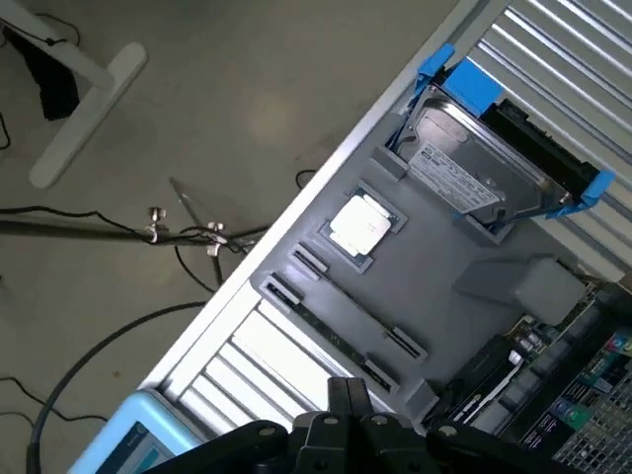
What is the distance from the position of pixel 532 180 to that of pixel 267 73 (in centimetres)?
121.2

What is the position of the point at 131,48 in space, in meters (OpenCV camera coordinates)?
(-0.607, -0.639, 1.274)

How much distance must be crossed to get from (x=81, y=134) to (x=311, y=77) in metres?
0.777

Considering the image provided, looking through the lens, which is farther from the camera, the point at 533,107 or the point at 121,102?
the point at 121,102

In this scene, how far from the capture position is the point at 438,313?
0.343m

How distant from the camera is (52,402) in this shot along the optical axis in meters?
0.405

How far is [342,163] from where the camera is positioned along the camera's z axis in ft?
1.178

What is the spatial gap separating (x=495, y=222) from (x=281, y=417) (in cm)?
25.3

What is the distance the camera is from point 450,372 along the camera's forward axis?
33.8 cm

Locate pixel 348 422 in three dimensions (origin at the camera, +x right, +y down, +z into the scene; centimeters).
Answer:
(0.9, 5.0, 10.8)

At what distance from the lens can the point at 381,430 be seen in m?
0.102

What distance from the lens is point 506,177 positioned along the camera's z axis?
8.72 inches

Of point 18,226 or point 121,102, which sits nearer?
point 18,226

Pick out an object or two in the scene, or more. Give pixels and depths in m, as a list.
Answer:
- grey tray (444, 256): 0.345 m
- hard drive (499, 149): 0.205 m
- ram (332, 333): 0.340 m

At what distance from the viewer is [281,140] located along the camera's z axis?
124.6 centimetres

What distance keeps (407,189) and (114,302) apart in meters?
1.176

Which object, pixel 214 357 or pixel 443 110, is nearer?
pixel 443 110

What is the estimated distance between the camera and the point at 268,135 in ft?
4.103
